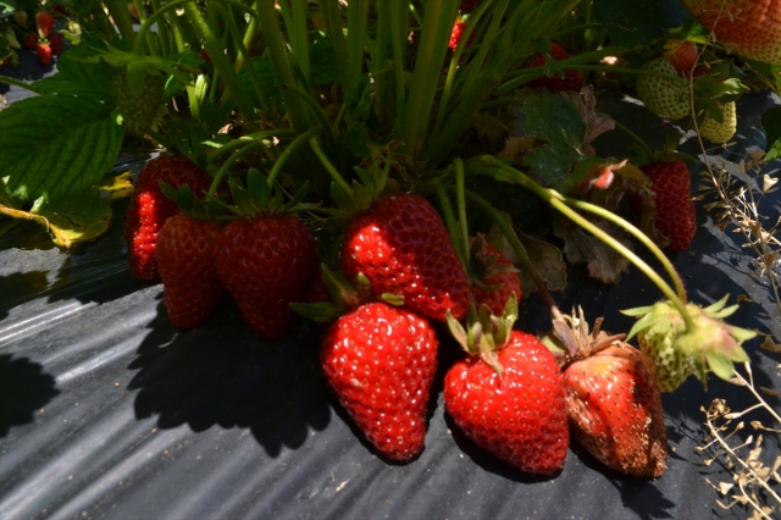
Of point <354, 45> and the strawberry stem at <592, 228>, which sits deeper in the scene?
Point <354, 45>.
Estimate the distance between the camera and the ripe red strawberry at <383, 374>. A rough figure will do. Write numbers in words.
Twenty-six centimetres.
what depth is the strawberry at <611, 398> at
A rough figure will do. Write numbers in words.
Twenty-seven centimetres.
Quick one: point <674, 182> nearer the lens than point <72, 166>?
Nope.
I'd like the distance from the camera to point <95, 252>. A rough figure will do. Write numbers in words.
Thirty-six centimetres.
